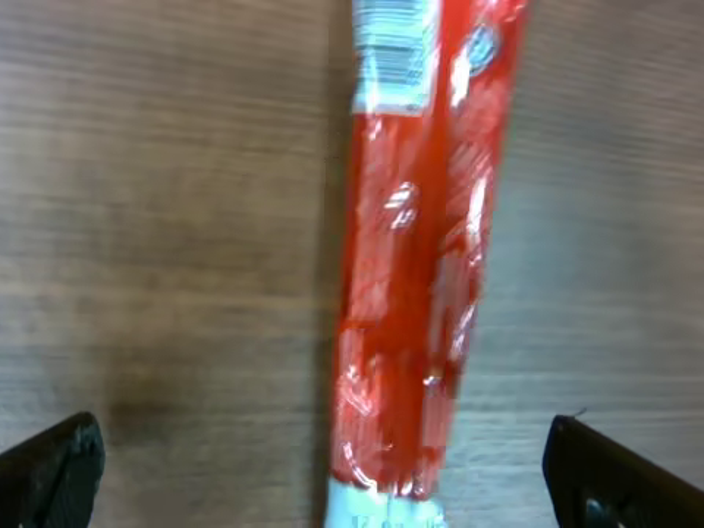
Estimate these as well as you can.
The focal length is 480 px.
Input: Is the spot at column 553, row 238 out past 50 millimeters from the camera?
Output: yep
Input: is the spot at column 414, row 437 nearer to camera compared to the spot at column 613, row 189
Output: yep
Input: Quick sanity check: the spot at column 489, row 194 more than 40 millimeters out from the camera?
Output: yep
